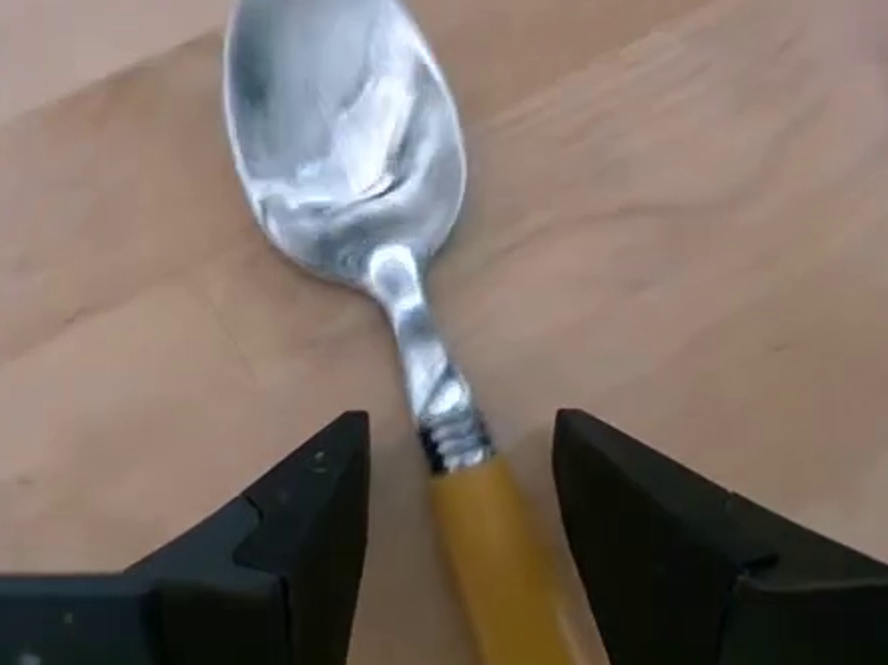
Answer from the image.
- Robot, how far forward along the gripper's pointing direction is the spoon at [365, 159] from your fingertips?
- 2.5 centimeters or so.
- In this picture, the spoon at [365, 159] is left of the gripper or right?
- My answer: left.
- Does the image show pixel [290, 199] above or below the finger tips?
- In the image, pixel [290, 199] is above the finger tips.
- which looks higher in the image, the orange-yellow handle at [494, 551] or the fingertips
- In the image, the fingertips appear higher than the orange-yellow handle at [494, 551].
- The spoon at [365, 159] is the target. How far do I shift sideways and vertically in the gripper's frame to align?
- Go 1.7 centimeters to the left and 4.5 centimeters up.
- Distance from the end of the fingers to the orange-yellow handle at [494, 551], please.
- About 1.8 centimeters from the orange-yellow handle at [494, 551].
